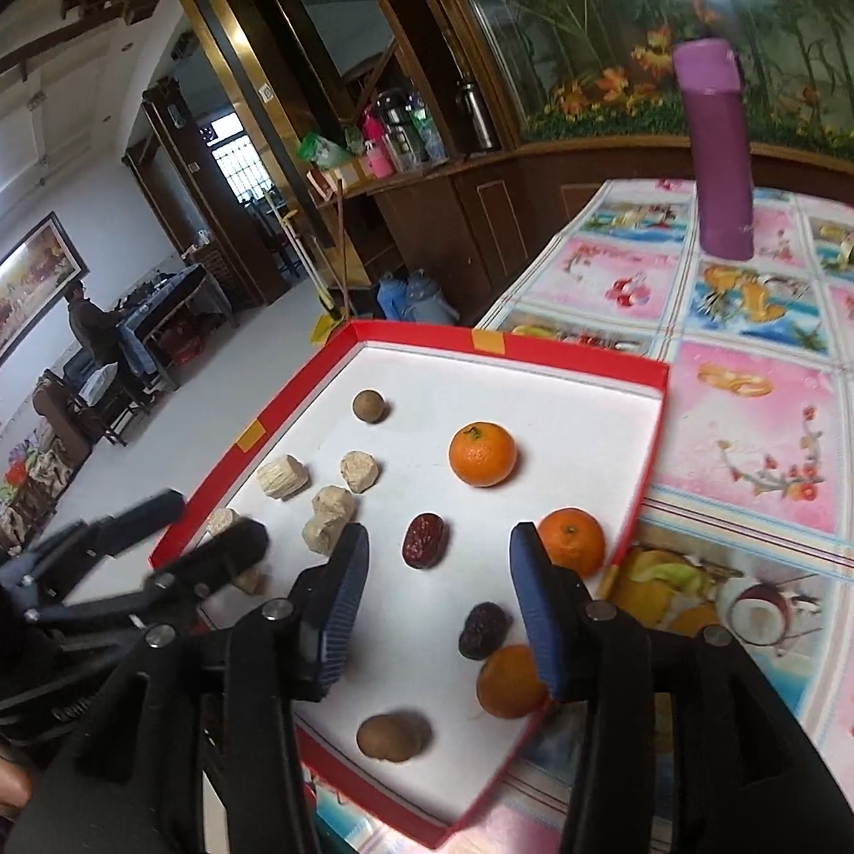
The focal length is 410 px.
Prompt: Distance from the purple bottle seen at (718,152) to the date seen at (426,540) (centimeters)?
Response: From the date to the purple bottle it is 39.9 centimeters.

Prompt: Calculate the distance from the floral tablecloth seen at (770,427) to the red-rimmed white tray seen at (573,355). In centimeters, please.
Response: The direct distance between the floral tablecloth and the red-rimmed white tray works out to 13.5 centimeters.

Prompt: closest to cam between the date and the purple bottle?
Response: Comparing how far the date and the purple bottle are from the camera, the nearer is the date.

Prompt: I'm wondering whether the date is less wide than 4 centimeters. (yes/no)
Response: Yes

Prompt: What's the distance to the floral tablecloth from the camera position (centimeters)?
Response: In this image, the depth of the floral tablecloth is roughly 17.9 centimeters.

